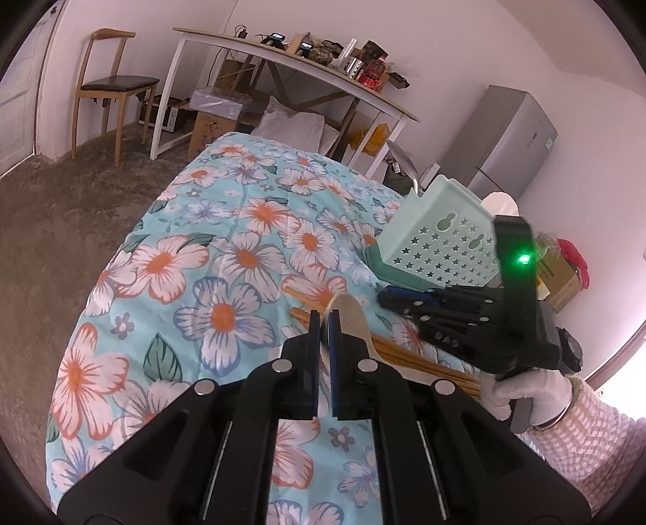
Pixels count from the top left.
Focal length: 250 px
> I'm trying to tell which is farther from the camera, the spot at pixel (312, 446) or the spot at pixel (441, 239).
The spot at pixel (441, 239)
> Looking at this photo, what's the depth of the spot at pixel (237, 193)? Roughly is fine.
About 260 mm
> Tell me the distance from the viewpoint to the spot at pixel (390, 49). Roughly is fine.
About 1535 mm
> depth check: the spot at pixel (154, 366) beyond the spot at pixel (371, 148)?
No
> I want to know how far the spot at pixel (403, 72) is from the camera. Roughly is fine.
About 1570 mm
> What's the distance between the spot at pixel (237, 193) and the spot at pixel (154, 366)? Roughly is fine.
About 204 mm
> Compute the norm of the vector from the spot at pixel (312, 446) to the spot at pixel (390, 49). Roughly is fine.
About 2453 mm
